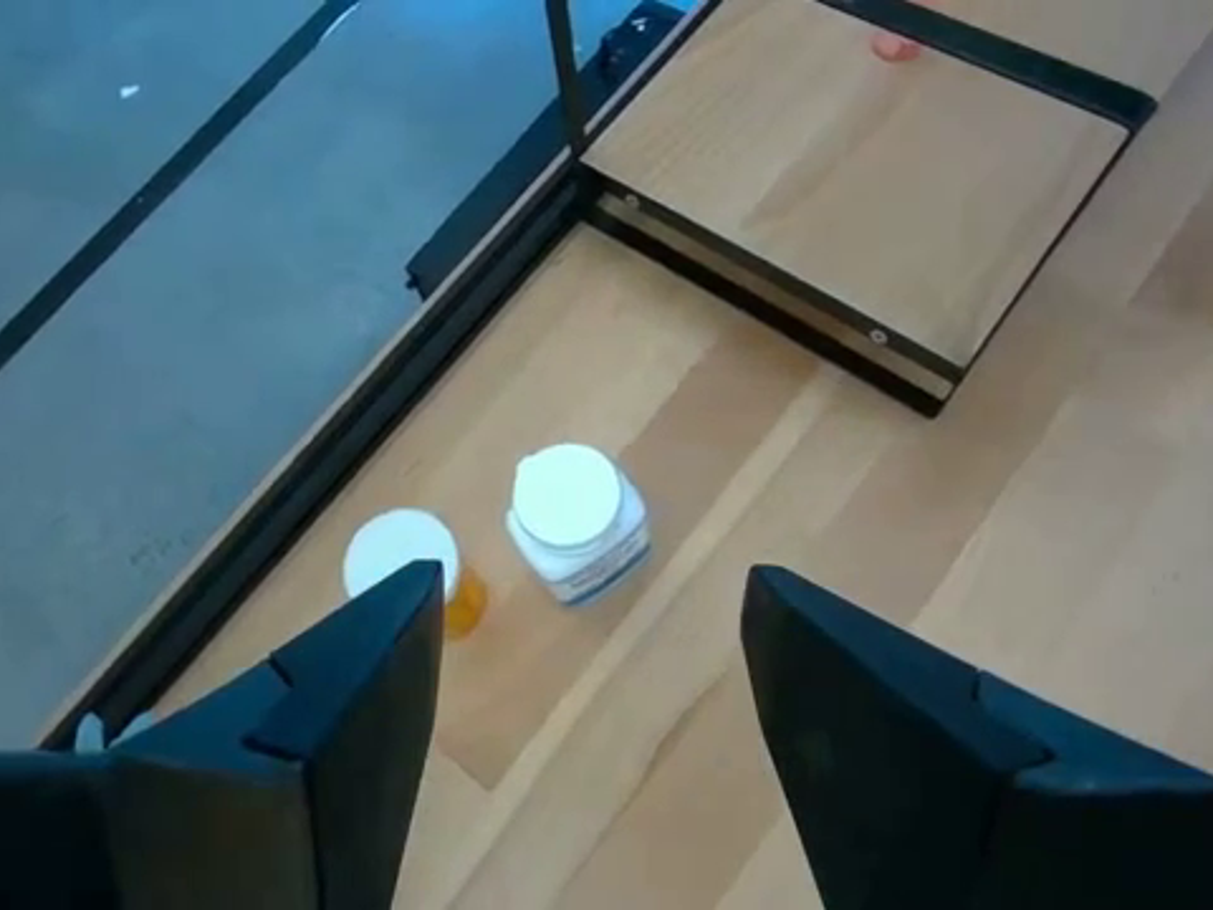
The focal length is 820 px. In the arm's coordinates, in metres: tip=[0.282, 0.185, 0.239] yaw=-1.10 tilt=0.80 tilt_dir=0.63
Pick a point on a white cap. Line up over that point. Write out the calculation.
White cap: at (569, 481)
Spot straight below the gripper: (644, 765)
Offset right in the picture ≈ -0.019 m
Offset up in the picture ≈ 0.090 m
Picture right, in the arm's axes = (cos(yaw), sin(yaw)) = (cos(-1.10), sin(-1.10)) = (0.454, -0.891)
Picture up, in the arm's axes = (-sin(yaw), cos(yaw)) = (0.891, 0.454)
Move = offset right × picture right + offset up × picture up = -0.019 × (0.454, -0.891) + 0.090 × (0.891, 0.454) = (0.072, 0.058) m
New position = tip + move = (0.282, 0.185) + (0.072, 0.058) = (0.354, 0.243) m
Length of the move = √(0.072² + 0.058²) = 0.092 m
Lined up to begin with (within 0.02 m)? 0.092 ≥ 0.02, so no
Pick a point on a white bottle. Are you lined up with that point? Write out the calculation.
White bottle: at (579, 529)
Spot straight below the gripper: (644, 765)
Offset right in the picture ≈ -0.016 m
Offset up in the picture ≈ 0.071 m
Picture right, in the arm's axes = (cos(yaw), sin(yaw)) = (cos(-1.10), sin(-1.10)) = (0.454, -0.891)
Picture up, in the arm's axes = (-sin(yaw), cos(yaw)) = (0.891, 0.454)
Move = offset right × picture right + offset up × picture up = -0.016 × (0.454, -0.891) + 0.071 × (0.891, 0.454) = (0.056, 0.046) m
New position = tip + move = (0.282, 0.185) + (0.056, 0.046) = (0.338, 0.231) m
Length of the move = √(0.056² + 0.046²) = 0.072 m
Lined up (within 0.02 m)? 0.072 ≥ 0.02, so no
